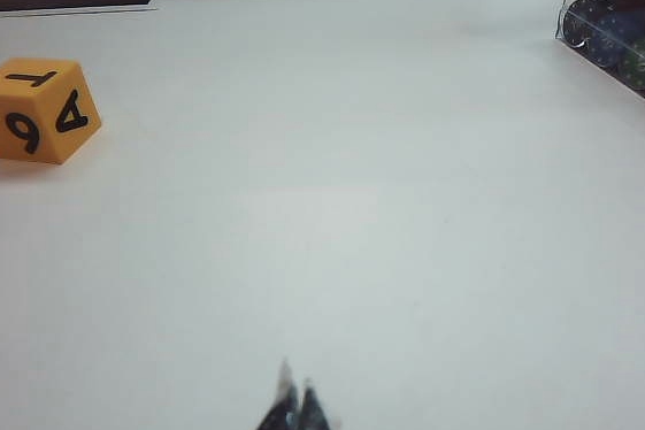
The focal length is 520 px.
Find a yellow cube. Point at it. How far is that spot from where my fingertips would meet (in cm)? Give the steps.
Where the fingertips would meet: pixel (298, 397), depth ≈ 9.6 cm
Yellow cube: pixel (35, 108), depth ≈ 32.1 cm
Forward = object depth - fingertip depth = 32.1 - 9.6 = 22.5 cm
Right of the fingertips ≈ -18.1 cm
Down from the fingertips ≈ -8.9 cm
Total distance = √(forward² + right² + down²) = √(22.5² + (-18.1)² + (-8.9)²) = 30.2 cm
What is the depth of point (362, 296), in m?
0.25
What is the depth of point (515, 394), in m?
0.21
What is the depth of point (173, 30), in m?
0.52
